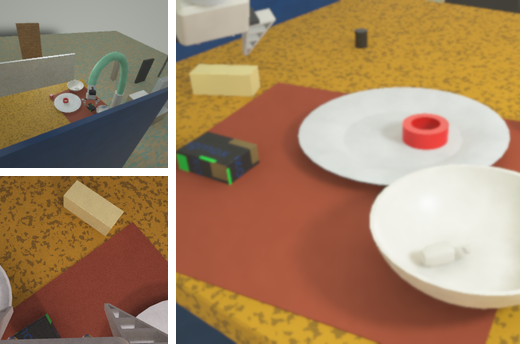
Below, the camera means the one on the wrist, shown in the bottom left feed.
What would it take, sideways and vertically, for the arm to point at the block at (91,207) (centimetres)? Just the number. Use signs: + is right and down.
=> 4.2, -8.4
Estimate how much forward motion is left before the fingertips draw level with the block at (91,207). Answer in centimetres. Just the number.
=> 11.8
